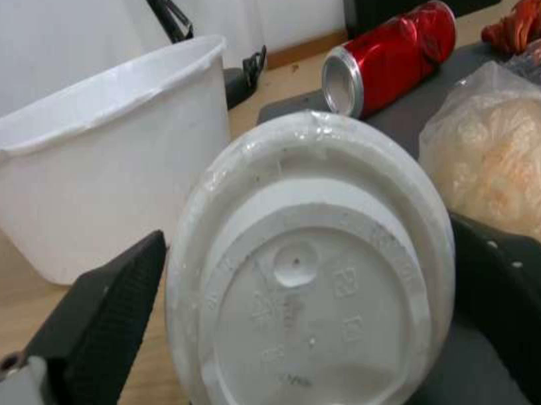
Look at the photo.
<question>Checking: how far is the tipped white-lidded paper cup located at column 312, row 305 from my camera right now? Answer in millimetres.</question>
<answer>roughly 90 mm</answer>
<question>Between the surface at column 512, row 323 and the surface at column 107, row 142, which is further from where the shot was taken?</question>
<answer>the surface at column 107, row 142</answer>
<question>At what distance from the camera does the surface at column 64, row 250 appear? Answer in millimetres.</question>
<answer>roughly 219 mm</answer>
